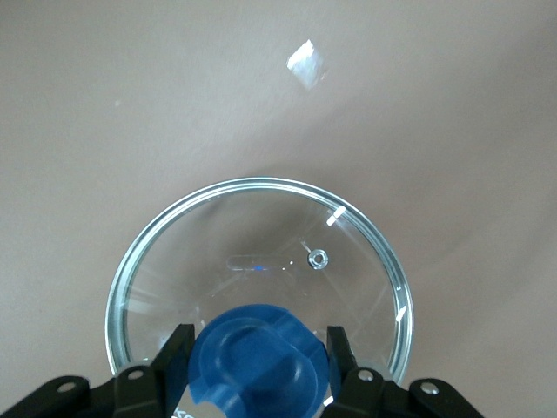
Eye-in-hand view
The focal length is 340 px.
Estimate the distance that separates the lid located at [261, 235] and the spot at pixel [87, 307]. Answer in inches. approx 7.0 inches
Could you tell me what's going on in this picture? A clear, round, lid-like object with a small hole near its middle lies on a plain, pale surface. Two dark gripper arms and a cup-shaped piece reach in from the bottom edge, and a small shiny patch shows near the top.
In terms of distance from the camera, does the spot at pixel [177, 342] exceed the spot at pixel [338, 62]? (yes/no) No.
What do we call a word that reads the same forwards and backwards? A palindrome
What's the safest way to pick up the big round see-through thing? Hold it gently but firmly by its rim and avoid knocking or dropping it, since it looks like it could be glass.
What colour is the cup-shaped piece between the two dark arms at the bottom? It is blue.
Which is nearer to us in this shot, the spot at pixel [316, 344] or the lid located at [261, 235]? The spot at pixel [316, 344], it seems.
